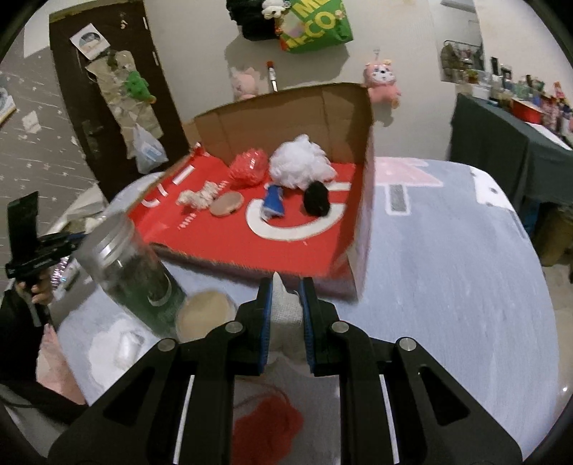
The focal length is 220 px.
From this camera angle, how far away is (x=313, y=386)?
0.420 feet

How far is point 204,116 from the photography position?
392mm

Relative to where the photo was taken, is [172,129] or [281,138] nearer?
[281,138]

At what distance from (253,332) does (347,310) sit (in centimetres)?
11.9

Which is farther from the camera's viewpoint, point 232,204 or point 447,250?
point 232,204

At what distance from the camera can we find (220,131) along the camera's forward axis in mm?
403

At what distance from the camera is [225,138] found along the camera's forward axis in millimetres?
413

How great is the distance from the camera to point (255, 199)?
0.328 meters

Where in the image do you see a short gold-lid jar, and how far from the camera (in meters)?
(204, 314), 0.112 meters

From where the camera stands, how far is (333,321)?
0.083m

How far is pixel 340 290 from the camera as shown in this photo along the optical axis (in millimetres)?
161

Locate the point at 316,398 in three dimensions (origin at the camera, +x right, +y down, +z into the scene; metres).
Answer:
(0.023, 0.120, 0.120)

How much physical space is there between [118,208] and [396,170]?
26.26 inches

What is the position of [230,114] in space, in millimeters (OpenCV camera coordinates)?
(-101, -215, 371)

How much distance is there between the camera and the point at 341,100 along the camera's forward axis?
0.286 metres

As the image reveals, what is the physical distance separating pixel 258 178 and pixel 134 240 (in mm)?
245

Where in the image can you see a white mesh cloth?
(285,307)

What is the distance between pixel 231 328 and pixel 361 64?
122.2 centimetres

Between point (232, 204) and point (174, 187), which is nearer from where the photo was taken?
point (232, 204)
